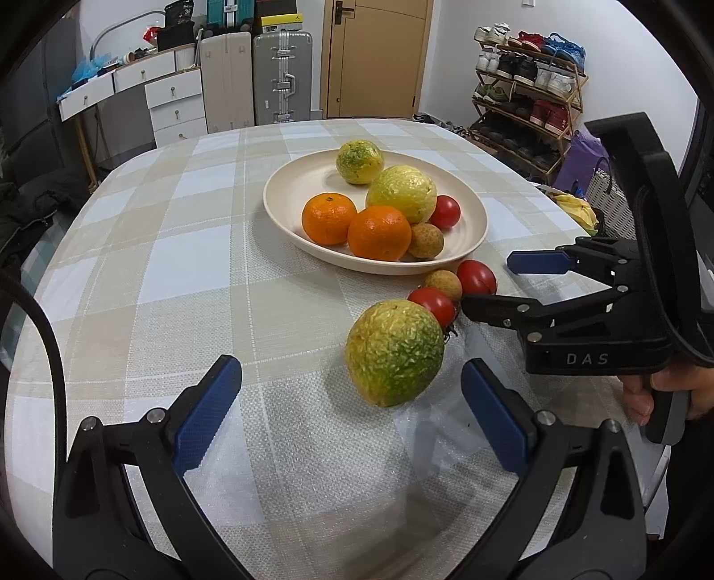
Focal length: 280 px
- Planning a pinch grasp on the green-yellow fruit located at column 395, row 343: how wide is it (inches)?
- I'd put it at 2.1 inches.
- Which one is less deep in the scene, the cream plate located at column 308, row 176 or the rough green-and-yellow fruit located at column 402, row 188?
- Should be the rough green-and-yellow fruit.
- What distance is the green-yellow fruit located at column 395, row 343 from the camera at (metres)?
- Somewhere near 0.128 metres.
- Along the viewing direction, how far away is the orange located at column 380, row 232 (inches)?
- The depth is 8.1 inches.
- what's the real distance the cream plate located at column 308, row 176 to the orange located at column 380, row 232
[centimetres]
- Just about 17.2 centimetres.
